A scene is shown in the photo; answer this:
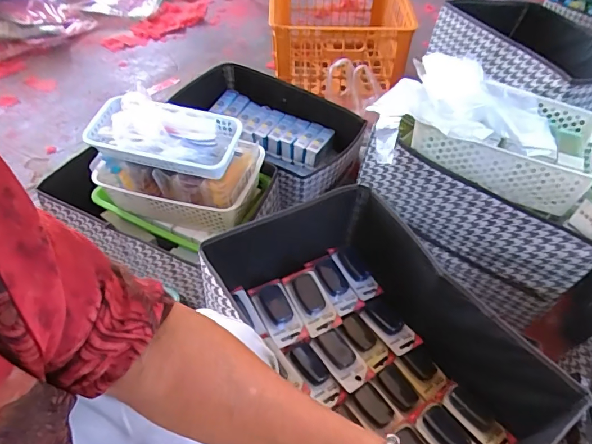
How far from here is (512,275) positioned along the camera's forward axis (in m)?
0.720

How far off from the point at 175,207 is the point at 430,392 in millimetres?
538

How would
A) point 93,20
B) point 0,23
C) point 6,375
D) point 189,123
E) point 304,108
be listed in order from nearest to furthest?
1. point 6,375
2. point 189,123
3. point 304,108
4. point 0,23
5. point 93,20

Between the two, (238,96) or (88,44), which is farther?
(88,44)

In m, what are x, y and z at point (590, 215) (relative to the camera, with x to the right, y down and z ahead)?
(0.432, -0.009, 0.604)

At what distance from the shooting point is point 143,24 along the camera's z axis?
1631 millimetres

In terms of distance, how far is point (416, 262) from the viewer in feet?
2.039

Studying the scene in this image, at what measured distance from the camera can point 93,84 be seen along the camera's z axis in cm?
141.1

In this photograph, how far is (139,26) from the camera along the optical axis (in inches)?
64.32

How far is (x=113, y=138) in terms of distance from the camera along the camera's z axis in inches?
30.10

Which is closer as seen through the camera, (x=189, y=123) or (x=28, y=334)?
(x=28, y=334)

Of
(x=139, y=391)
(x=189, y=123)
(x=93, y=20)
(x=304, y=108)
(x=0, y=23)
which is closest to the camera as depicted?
(x=139, y=391)

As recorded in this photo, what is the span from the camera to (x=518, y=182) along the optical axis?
629mm

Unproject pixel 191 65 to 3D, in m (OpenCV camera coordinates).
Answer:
(-0.340, -0.515, 1.410)

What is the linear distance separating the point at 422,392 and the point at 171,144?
1.901ft

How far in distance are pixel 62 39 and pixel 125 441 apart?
1.569 m

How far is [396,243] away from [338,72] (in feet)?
2.538

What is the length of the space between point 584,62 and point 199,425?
4.006 feet

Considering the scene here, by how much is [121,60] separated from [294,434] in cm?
151.7

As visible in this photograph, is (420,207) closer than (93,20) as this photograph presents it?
Yes

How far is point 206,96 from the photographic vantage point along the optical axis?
1224 mm

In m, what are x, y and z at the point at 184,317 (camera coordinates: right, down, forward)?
(-0.083, 0.072, 0.323)

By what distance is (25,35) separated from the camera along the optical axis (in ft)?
4.855
